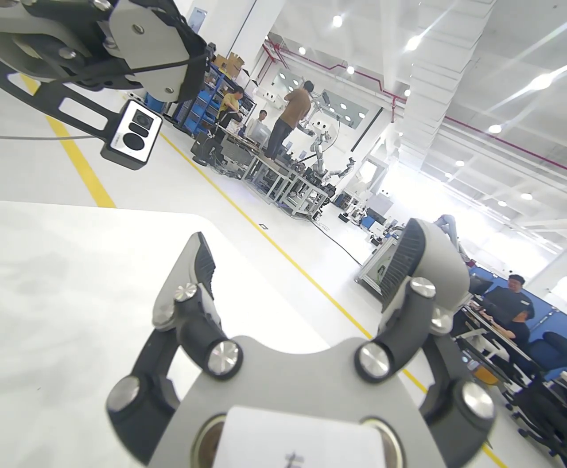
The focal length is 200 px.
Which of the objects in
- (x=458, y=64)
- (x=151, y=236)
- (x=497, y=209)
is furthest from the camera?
(x=497, y=209)

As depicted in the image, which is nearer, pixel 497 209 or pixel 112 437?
pixel 112 437

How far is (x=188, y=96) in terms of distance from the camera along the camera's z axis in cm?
16.1

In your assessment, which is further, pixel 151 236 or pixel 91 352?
pixel 151 236

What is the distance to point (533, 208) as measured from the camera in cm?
511.7

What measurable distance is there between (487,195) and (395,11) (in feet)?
16.803

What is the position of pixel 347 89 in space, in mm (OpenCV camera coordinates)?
(1495, -4045, 6165)

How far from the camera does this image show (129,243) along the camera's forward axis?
1.264ft

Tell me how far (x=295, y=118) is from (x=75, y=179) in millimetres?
2999

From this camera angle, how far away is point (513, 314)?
237.5 cm

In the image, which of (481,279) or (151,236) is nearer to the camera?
(151,236)

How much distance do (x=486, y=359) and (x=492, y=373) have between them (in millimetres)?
156

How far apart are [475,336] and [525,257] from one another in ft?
13.549

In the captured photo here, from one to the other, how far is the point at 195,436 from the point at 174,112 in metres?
5.417

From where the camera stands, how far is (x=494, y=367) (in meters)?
2.207

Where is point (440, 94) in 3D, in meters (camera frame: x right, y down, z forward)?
(2.749, -2.449, 3.882)

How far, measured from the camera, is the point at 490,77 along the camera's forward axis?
3.586 m

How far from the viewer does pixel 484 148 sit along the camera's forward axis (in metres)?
4.796

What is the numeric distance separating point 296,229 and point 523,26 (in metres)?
4.429

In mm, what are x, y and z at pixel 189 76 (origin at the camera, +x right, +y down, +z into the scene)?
(-83, -107, 149)

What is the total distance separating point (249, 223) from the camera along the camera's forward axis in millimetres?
2552

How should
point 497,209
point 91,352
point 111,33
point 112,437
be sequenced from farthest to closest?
1. point 497,209
2. point 91,352
3. point 112,437
4. point 111,33

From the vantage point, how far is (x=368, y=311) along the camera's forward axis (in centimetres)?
252.7
